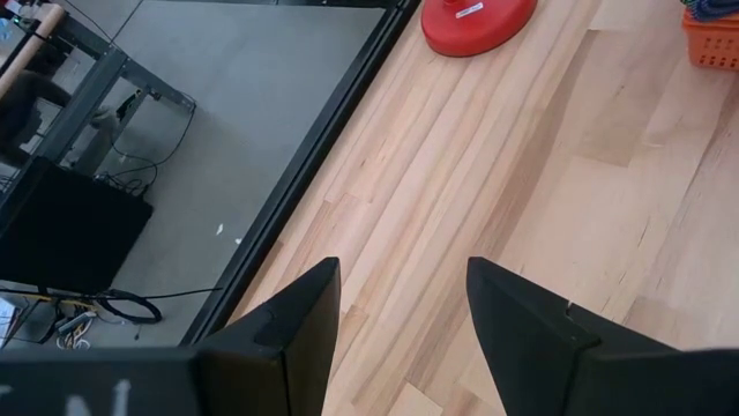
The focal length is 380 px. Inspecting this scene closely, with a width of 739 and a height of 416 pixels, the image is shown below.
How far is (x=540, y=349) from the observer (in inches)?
2.73

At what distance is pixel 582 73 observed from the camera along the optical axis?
0.395 meters

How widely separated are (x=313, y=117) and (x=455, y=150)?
1629 millimetres

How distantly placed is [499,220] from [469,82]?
0.188 metres

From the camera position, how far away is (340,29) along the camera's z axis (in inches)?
84.56

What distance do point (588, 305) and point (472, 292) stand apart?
26.6cm

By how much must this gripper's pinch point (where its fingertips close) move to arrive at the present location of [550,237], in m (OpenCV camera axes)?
(0.155, 0.005, 0.237)

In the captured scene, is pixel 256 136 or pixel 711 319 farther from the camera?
pixel 256 136

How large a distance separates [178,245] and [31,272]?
714 millimetres

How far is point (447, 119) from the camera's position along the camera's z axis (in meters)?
0.455

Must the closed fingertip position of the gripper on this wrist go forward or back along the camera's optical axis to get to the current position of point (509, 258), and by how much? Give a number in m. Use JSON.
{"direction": "forward", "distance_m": 0.247}

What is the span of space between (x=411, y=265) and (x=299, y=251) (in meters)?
0.159

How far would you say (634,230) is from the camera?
0.317 metres

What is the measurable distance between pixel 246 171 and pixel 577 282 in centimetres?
194.5

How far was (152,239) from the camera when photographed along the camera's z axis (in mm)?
2206

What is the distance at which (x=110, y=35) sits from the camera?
3.937 metres

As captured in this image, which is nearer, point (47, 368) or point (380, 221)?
point (47, 368)

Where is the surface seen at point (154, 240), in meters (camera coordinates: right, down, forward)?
(-1.295, 0.175, 2.201)

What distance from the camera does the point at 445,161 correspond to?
0.434 meters

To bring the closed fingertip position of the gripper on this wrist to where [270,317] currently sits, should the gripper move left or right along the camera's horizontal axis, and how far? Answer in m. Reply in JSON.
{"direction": "left", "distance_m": 0.029}

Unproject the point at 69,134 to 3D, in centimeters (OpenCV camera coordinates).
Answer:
(-170.3, -43.2, 207.9)

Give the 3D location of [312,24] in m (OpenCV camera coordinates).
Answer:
(-0.373, -1.153, 2.299)

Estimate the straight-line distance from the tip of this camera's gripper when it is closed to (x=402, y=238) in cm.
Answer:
31.1

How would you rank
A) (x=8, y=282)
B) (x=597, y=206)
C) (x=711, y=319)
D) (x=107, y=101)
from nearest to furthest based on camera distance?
(x=711, y=319), (x=597, y=206), (x=8, y=282), (x=107, y=101)

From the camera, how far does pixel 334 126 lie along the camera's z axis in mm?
526

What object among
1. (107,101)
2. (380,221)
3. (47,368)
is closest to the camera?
(47,368)

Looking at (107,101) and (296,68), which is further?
(107,101)
